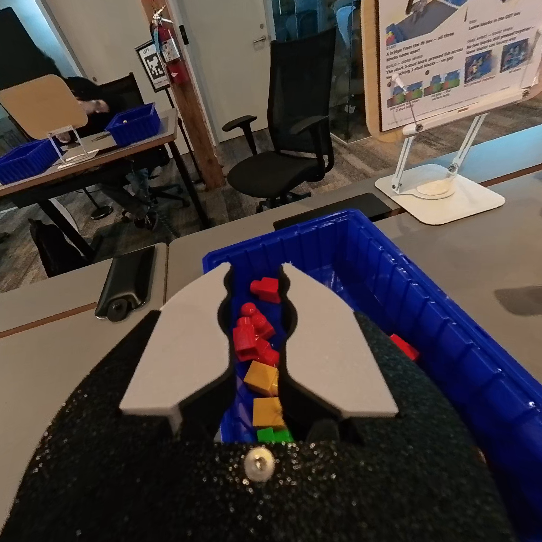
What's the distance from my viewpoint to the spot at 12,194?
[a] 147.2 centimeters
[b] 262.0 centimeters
[a]
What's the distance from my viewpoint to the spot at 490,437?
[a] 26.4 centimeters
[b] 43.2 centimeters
[a]
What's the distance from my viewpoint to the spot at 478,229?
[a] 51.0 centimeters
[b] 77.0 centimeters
[a]
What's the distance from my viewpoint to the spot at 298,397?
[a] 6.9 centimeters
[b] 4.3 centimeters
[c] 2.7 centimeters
[a]
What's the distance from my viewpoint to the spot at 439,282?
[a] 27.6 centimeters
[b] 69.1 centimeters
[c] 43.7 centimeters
[c]
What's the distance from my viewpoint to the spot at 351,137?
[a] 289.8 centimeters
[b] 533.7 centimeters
[a]
